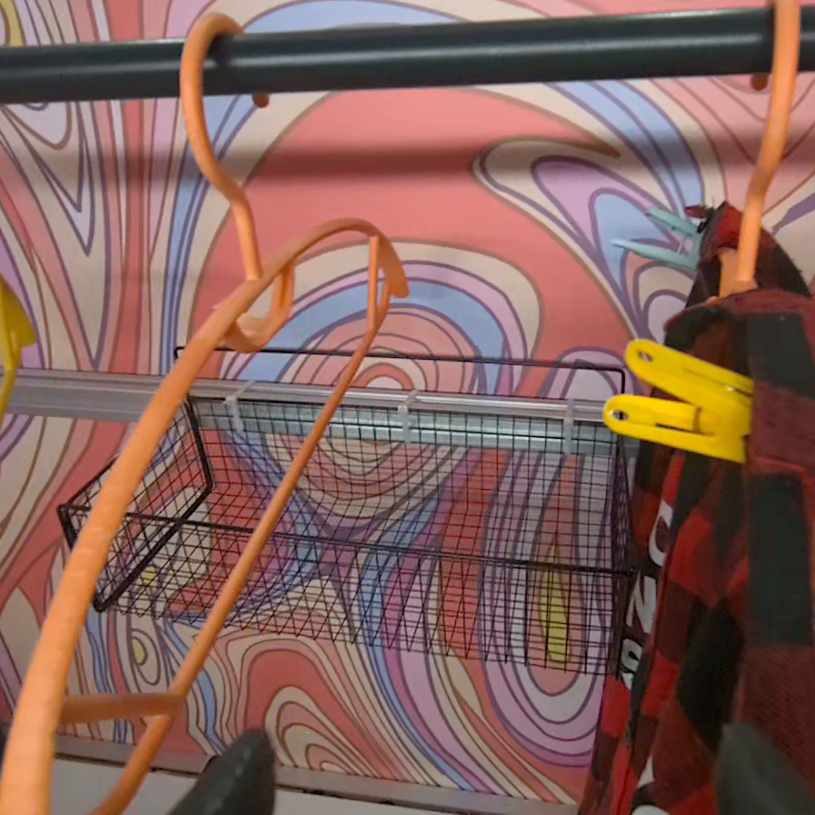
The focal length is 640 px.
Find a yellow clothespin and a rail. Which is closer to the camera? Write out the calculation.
Yellow clothespin: at (682, 405), depth ≈ 17.3 cm
Rail: at (512, 50), depth ≈ 22.2 cm
Comparison: 17.3 < 22.2
Closer: yellow clothespin
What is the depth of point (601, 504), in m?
0.587
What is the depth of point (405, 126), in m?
0.483
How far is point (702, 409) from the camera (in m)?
0.169
